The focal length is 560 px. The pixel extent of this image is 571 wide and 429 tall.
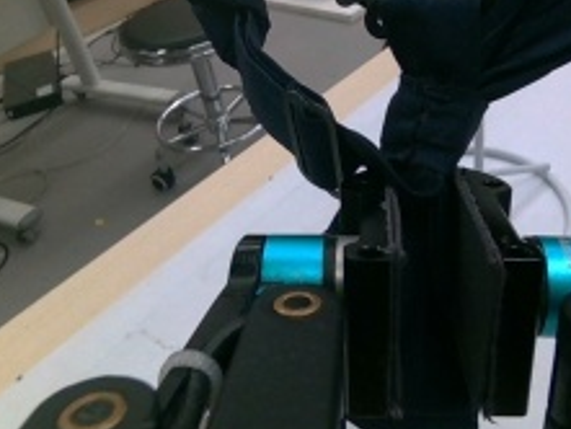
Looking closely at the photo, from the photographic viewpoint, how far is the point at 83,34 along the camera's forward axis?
8.324ft

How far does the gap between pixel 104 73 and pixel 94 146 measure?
19.42 inches

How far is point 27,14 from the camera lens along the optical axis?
173.4 centimetres

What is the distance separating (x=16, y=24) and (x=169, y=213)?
1.559 metres

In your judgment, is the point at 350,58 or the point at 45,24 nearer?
the point at 45,24

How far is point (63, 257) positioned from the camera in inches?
56.30

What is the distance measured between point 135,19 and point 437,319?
1408mm

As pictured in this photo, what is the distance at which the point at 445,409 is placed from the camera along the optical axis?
0.285ft

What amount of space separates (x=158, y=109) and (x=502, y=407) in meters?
1.816

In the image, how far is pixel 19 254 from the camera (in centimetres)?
146.9

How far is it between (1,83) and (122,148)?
0.804 metres

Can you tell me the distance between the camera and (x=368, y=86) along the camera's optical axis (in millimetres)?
520

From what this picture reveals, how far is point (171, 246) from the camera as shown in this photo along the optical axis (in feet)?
1.341

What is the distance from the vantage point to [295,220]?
1.235ft

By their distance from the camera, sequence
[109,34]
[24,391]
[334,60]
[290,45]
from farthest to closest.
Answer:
[109,34]
[290,45]
[334,60]
[24,391]

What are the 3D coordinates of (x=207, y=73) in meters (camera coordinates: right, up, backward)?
(-0.187, 0.350, -1.411)

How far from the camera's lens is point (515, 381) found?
0.265 ft

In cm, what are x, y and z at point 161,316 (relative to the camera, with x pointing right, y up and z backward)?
(-7.0, -5.8, -33.9)

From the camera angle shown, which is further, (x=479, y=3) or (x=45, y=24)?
(x=45, y=24)

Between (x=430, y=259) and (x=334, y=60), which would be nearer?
(x=430, y=259)

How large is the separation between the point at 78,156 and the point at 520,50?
5.944ft

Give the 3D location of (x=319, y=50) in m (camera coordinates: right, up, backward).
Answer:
(0.129, 0.613, -2.066)

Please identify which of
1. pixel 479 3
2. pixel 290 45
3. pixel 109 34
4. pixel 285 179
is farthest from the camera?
pixel 109 34
